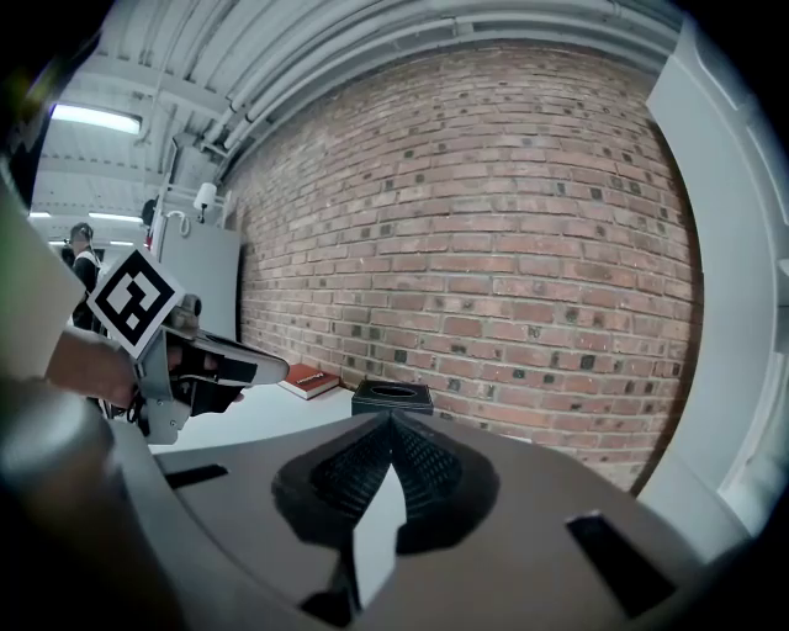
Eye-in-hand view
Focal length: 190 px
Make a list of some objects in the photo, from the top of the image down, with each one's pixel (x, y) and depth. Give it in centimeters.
- red notebook: [302, 380], 62.0 cm
- black tissue box: [371, 396], 45.0 cm

